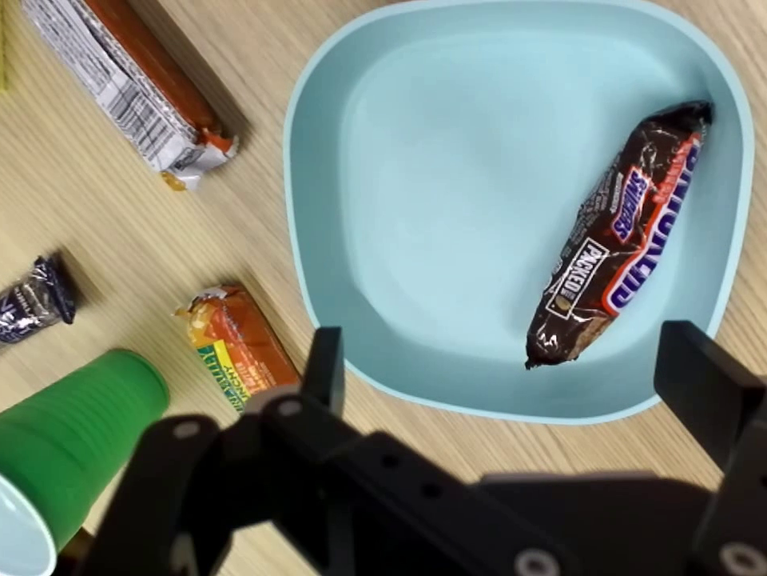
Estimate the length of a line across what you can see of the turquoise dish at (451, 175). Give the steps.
Physical span ≈ 18.6 cm
Opposite edges: (287, 212), (747, 212)
Span in the image = 747 - 287 = 460 px
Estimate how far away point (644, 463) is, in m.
0.31
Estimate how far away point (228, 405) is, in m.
0.38
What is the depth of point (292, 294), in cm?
32.8
